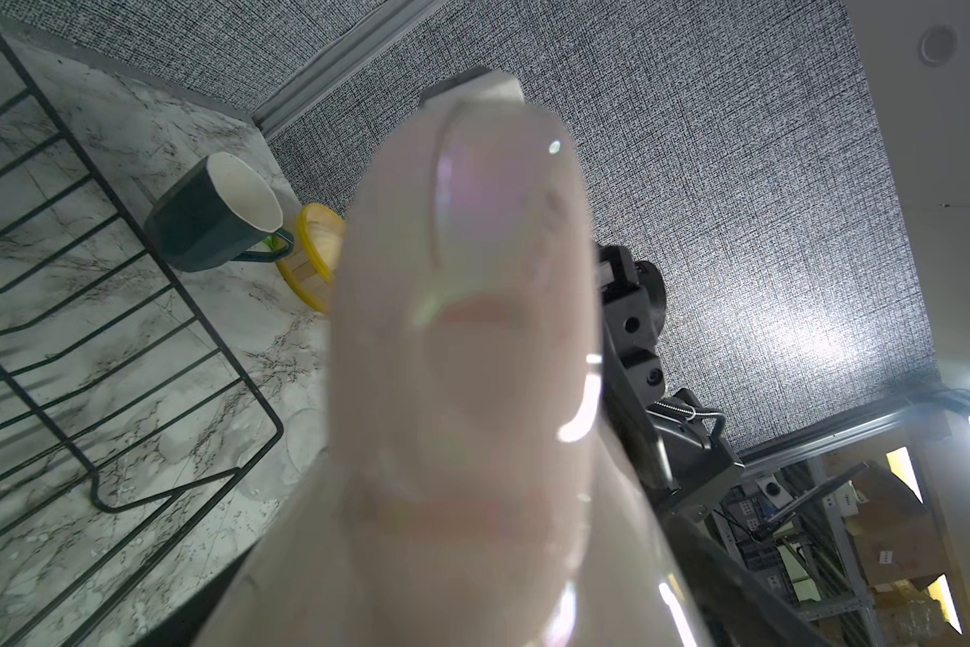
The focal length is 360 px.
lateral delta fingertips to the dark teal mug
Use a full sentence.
The TCP must translate sideways to align with the dark teal mug, by 9.4 in to the left.
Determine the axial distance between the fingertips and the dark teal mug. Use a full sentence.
The approach-axis offset between the TCP and the dark teal mug is 11.1 in.
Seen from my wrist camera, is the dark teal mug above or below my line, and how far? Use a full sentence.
In the eye-in-hand camera, the up/down gap between the gripper's aim and the dark teal mug is 1.1 in up.
